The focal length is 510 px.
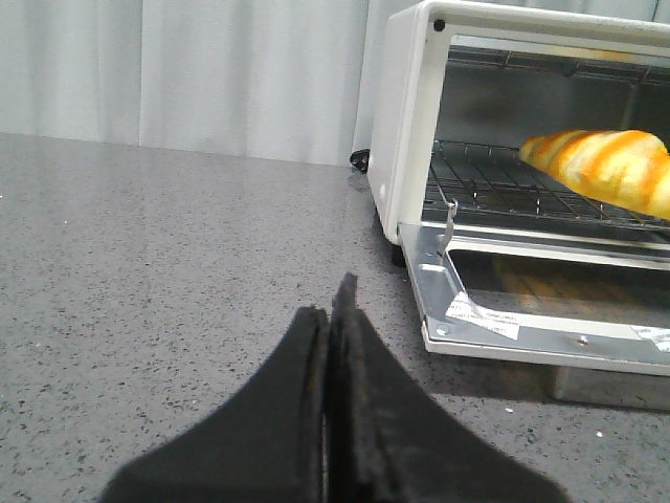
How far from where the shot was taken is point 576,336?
0.279 metres

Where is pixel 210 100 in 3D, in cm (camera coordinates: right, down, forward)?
(-18.0, -18.5, 74.2)

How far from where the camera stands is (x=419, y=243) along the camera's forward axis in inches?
14.77

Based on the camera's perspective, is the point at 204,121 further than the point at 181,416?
Yes

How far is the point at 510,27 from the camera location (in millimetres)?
346

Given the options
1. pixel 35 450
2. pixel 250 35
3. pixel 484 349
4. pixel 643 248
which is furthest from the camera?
pixel 250 35

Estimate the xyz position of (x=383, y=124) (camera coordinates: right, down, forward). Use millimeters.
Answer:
(45, -97, 479)

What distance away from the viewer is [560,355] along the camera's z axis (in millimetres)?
263

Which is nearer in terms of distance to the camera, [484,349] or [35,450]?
[35,450]

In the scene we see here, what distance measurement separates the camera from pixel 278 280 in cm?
38.7

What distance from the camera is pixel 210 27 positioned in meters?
0.707

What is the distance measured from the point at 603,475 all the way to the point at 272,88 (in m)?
0.633

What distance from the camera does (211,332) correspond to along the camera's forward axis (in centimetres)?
30.9

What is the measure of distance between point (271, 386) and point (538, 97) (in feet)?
2.035

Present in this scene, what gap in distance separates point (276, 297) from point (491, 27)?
0.235 meters

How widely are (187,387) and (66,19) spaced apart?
0.634 m

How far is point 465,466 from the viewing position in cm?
6.1

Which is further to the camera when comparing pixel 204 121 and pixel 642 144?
pixel 204 121

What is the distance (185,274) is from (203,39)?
0.449 m

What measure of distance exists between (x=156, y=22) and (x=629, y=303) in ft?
2.136

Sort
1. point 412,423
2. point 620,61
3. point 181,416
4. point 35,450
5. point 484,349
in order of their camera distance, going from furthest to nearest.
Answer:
point 620,61 → point 484,349 → point 181,416 → point 35,450 → point 412,423

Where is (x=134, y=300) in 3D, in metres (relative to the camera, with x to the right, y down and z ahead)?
(-0.131, 0.047, 0.336)

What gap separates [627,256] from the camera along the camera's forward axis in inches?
15.63
